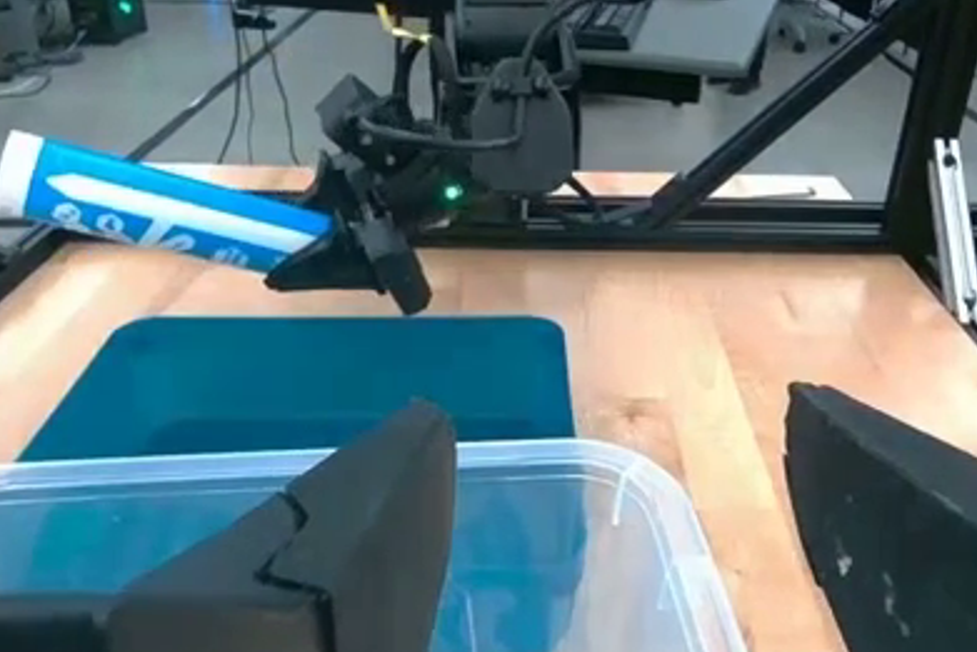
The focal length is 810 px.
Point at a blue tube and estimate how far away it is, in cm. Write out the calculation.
Location: (78, 188)
Endpoints: (152, 246), (170, 173)
Apparent size = sqrt((170 - 152)**2 + (246 - 173)**2) = 75 px
Real size ~ 4.4 cm
Distance from the camera = focal length * real size / apparent size = 810 * 4.4 / 75 = 47.5 cm
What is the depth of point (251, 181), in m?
0.80
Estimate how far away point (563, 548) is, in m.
0.26
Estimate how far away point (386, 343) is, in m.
0.47
